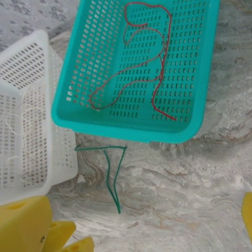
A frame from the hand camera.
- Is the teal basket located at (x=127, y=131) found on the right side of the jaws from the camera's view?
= Nope
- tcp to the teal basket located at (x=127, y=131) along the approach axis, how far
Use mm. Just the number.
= 180
